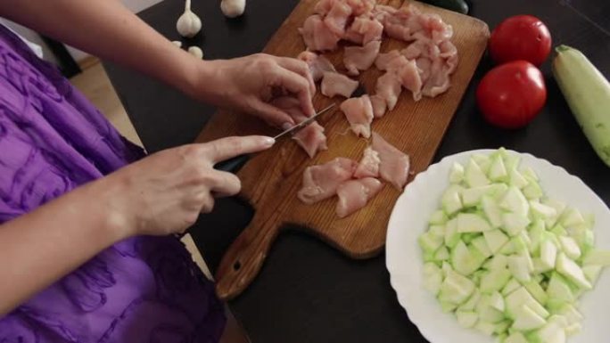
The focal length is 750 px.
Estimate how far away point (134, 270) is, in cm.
71.8
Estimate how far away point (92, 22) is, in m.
0.74
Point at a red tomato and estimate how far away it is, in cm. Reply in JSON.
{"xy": [512, 94], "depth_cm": 81.7}
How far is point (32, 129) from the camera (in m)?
0.65
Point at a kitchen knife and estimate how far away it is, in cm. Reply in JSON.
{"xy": [244, 158], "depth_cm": 78.2}
